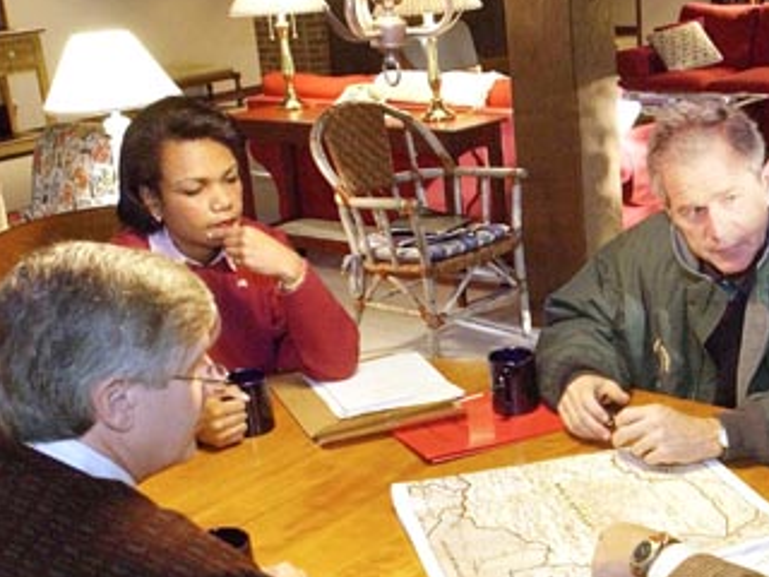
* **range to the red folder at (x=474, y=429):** 2.7 m
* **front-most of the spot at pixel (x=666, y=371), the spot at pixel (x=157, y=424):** the spot at pixel (x=157, y=424)
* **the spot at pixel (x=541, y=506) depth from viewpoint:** 2.4 m
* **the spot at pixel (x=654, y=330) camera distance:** 2.8 m
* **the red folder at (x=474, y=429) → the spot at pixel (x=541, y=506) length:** 0.3 m
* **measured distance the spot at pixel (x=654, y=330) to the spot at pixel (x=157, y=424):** 1.0 m
